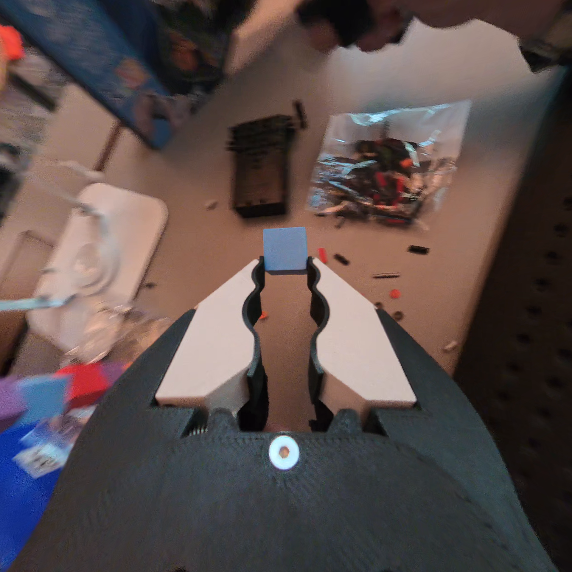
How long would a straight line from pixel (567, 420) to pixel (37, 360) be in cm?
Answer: My estimate is 55.7 cm.
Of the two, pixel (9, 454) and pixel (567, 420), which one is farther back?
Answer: Probably pixel (9, 454).
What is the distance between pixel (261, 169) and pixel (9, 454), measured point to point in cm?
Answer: Just about 39.5 cm.
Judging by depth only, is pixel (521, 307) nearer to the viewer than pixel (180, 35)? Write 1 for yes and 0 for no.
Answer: 1
